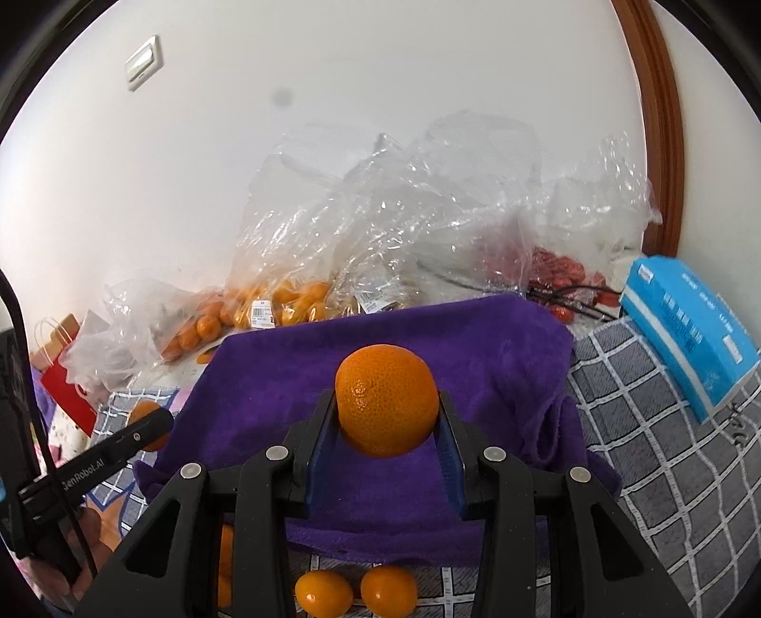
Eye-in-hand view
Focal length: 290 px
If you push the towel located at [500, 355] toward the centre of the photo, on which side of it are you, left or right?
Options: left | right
right
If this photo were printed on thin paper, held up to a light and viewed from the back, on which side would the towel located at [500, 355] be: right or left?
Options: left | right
left
